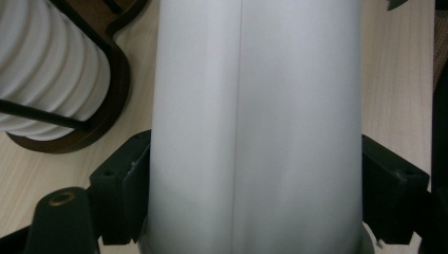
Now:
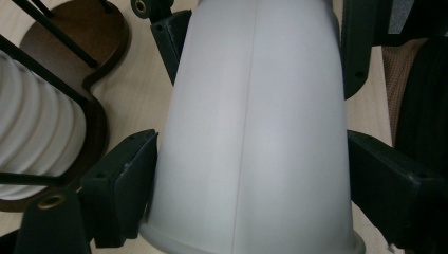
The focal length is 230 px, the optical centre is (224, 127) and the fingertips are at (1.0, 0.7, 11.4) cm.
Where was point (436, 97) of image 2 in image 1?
out of view
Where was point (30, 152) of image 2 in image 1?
[58, 93]
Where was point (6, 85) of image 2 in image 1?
[35, 17]
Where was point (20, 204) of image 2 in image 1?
[49, 145]
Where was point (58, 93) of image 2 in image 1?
[83, 36]
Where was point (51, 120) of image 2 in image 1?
[77, 62]
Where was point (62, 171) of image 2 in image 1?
[88, 117]
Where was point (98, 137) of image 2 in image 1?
[123, 84]
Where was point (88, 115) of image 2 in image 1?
[112, 63]
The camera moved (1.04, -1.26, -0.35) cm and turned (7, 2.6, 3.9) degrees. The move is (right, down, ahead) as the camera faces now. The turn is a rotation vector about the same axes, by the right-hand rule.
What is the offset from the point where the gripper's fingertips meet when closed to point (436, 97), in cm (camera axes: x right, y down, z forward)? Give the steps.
Same point in image 1: out of view, so can't triangulate
Depth by eye ≈ 19.9 cm
Right of the camera ≈ 18.6 cm
Down from the camera ≈ -2.6 cm
Offset = (right, down, depth) - fingertips = (18.6, -2.6, 19.9) - (1.0, 0.7, 11.4) = (17.6, -3.3, 8.5) cm
Would the fingertips close on that exact spot? no
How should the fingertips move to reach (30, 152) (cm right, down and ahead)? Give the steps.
Same point in image 1: (58, 93)
Lens distortion: small, but the parallax is too slight for a reliable depth
Depth by eye ≈ 13.7 cm
Right of the camera = (x - centre x) * depth / focal length = (30 - 224) * 13.7 / 230 = -11.6 cm
Down from the camera = (y - centre y) * depth / focal length = (152 - 127) * 13.7 / 230 = 1.5 cm
Offset = (right, down, depth) - fingertips = (-11.6, 1.5, 13.7) - (1.0, 0.7, 11.4) = (-12.6, 0.8, 2.3) cm
Would the fingertips close on that exact spot? no
